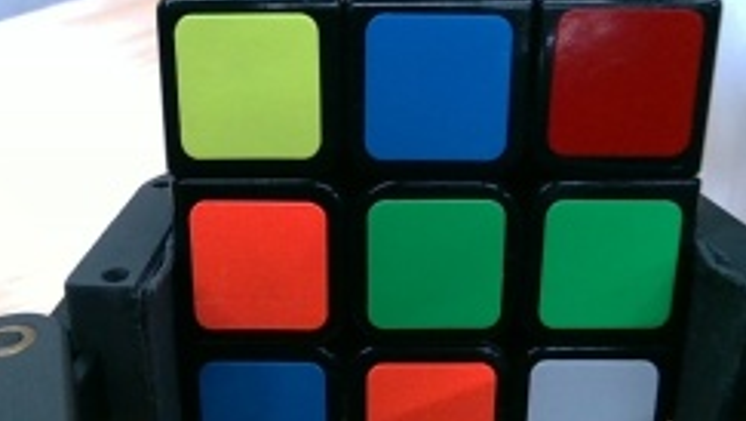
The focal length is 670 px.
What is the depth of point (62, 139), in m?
0.321
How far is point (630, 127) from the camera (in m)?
0.078
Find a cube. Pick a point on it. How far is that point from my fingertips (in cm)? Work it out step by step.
Where the fingertips would meet: pixel (399, 214), depth ~ 11.2 cm
Cube: pixel (428, 250), depth ~ 8.1 cm
Forward = object depth - fingertip depth = 8.1 - 11.2 = -3.1 cm
Right of the fingertips ~ 0.1 cm
Down from the fingertips ~ 0.4 cm
Straight-line distance = sqrt(forward**2 + right**2 + down**2) = sqrt((-3.1)**2 + 0.1**2 + 0.4**2) = 3.1 cm
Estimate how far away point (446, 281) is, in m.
0.082
